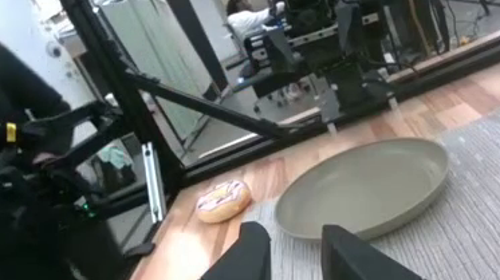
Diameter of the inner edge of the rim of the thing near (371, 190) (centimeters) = 18.6
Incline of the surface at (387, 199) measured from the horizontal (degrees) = 2
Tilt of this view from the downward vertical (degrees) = 73
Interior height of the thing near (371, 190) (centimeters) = 1.8
